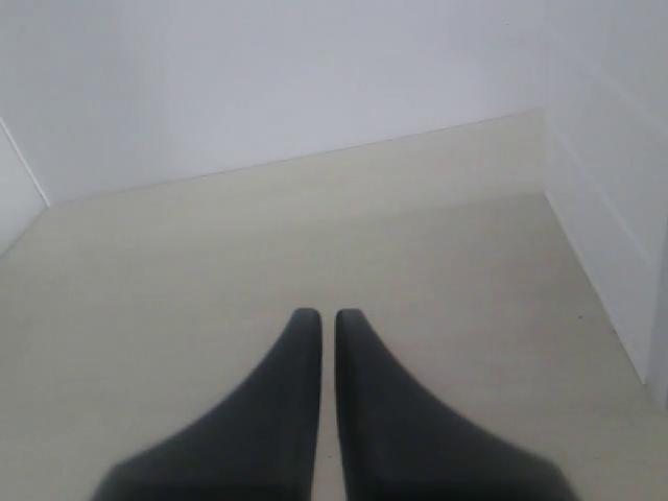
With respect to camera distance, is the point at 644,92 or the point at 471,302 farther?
the point at 471,302

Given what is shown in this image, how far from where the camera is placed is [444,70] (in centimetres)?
51.8

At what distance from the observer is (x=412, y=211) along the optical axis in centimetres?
44.6

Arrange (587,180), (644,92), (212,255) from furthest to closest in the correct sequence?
(212,255)
(587,180)
(644,92)

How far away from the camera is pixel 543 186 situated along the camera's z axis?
43.1cm

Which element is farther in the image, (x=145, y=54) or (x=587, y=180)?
(x=145, y=54)

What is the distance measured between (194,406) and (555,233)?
28.0 centimetres

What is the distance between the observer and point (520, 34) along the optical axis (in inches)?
19.74

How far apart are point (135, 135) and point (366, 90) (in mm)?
249

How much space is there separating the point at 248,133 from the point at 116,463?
13.66 inches

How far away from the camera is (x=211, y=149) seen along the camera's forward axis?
0.558 meters

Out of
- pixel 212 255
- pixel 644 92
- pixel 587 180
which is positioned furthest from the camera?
pixel 212 255

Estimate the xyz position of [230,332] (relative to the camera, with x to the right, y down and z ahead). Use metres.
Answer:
(-0.072, 0.075, 0.365)

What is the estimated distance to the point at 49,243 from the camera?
1.763ft

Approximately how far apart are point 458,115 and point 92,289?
1.294ft

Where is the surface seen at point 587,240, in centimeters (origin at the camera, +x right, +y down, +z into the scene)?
(16.5, 0.9, 33.6)

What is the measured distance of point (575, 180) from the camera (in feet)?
1.137

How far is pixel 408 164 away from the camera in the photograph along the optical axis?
52.0 centimetres

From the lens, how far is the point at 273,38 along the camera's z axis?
0.496 metres

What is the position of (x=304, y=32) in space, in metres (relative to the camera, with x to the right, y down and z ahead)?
(-0.027, -0.186, 0.494)

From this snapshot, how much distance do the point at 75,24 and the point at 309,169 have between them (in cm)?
26.0

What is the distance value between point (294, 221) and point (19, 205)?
309 mm
